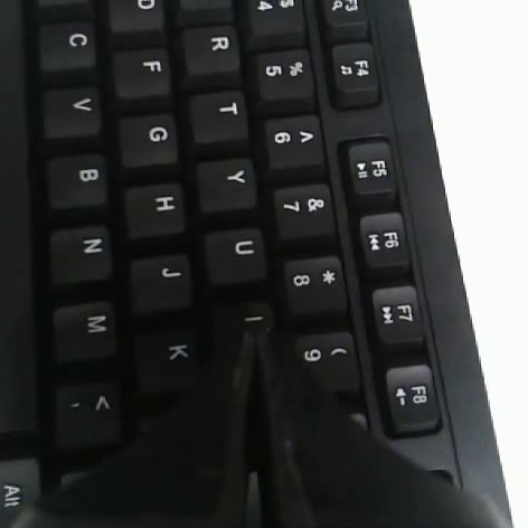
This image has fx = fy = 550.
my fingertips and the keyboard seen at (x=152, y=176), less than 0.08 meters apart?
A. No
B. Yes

B. Yes

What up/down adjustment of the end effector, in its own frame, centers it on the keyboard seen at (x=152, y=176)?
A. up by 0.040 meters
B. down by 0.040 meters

A. up by 0.040 meters

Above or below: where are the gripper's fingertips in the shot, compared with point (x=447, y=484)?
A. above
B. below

A. above

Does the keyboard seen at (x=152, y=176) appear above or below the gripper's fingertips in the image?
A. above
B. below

A. above

